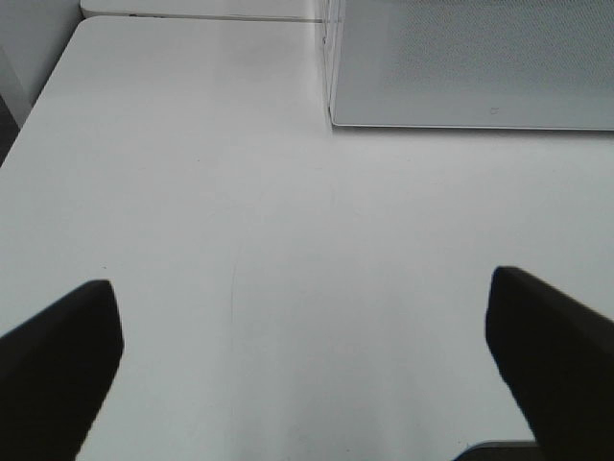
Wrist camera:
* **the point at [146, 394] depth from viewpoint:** 34.6 cm
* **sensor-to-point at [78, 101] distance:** 55.4 cm
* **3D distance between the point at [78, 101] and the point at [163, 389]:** 36.6 cm
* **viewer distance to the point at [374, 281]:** 41.4 cm
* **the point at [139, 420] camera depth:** 33.4 cm
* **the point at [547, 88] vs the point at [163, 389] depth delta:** 14.5 cm
